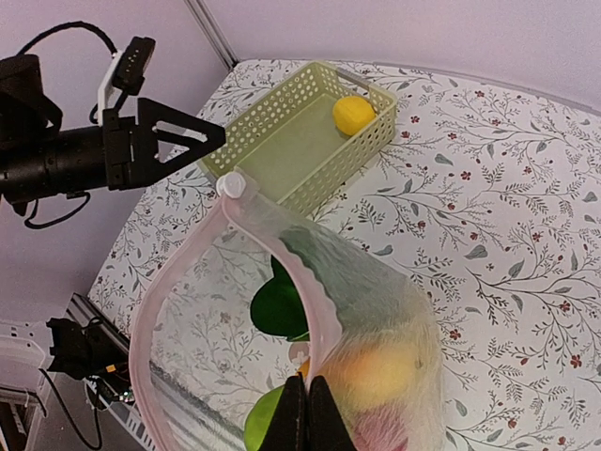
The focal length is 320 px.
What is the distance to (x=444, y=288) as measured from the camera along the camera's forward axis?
1.262 feet

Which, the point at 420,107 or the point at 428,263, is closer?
the point at 428,263

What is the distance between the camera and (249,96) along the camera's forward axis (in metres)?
0.689

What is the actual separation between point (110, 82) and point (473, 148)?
0.501 meters

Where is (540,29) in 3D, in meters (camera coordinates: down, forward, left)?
(-0.331, 0.369, -0.406)

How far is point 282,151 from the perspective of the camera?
1.871 ft

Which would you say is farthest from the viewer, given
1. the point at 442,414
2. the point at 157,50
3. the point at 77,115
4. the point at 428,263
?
the point at 157,50

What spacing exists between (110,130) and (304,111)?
447 millimetres

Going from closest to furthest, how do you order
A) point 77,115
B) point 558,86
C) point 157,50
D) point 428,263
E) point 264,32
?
point 428,263, point 558,86, point 77,115, point 157,50, point 264,32

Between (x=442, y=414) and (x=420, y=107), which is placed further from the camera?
(x=420, y=107)

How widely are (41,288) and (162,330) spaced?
33.5 centimetres

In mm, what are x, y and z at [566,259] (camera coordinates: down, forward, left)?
(50, 337, -367)

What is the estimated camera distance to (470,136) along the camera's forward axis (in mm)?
469

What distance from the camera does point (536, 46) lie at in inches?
15.75

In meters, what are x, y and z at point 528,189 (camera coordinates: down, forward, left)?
(-0.052, 0.399, -0.341)

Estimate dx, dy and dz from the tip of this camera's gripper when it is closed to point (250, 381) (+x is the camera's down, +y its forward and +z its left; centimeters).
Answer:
(16.8, 31.4, 7.4)

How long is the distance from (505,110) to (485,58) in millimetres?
114

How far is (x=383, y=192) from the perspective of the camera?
47.5 cm

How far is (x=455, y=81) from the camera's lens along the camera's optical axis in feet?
1.735

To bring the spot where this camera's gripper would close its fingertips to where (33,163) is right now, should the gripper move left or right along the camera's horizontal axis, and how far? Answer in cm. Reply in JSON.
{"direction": "left", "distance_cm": 22.0}

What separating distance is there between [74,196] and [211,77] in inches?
26.85

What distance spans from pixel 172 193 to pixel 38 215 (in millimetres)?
299

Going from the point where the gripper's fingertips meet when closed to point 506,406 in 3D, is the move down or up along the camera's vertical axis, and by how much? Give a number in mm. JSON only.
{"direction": "down", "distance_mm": 169}

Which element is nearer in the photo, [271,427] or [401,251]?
[271,427]

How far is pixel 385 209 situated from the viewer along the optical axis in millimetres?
461

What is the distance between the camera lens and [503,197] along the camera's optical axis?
40.8cm

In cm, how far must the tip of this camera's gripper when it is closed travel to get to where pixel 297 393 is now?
1.5
